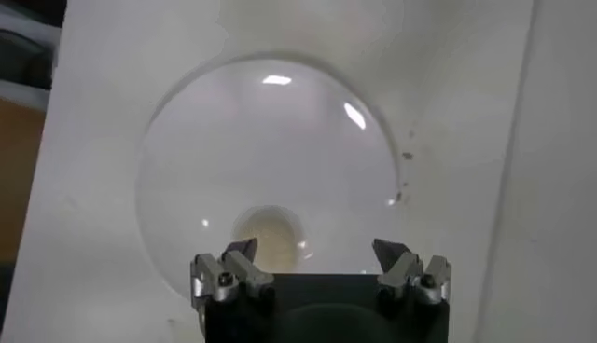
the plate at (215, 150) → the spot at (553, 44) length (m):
0.455
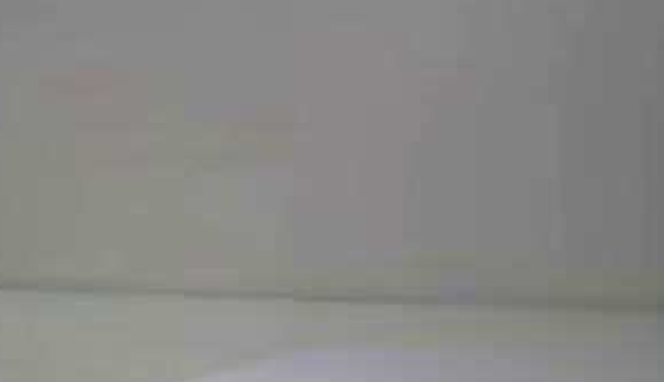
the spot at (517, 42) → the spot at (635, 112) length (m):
0.106
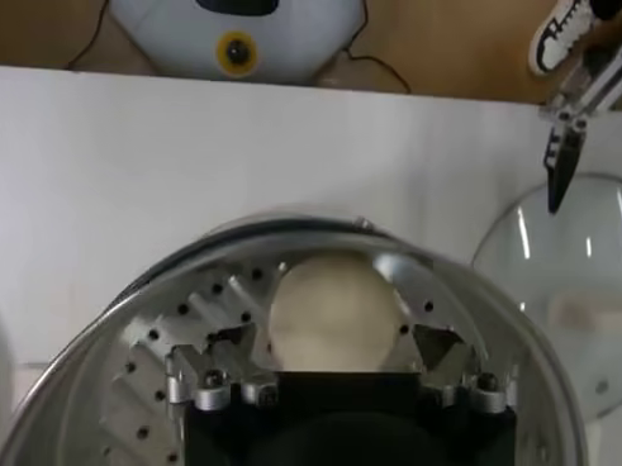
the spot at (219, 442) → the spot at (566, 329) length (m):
0.464
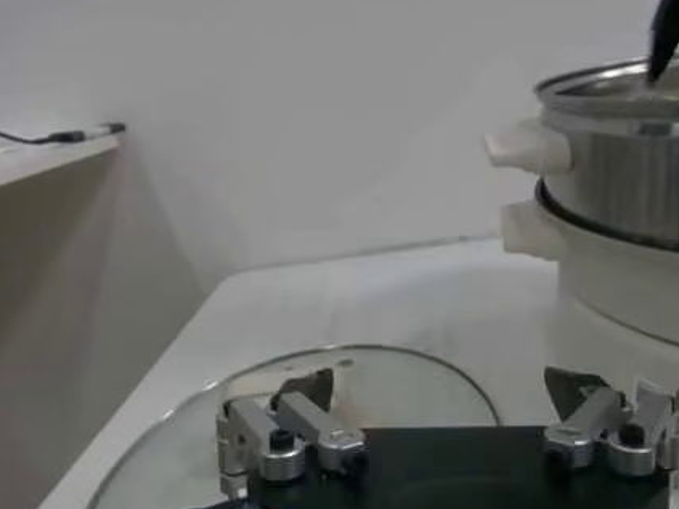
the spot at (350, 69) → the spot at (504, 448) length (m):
0.569
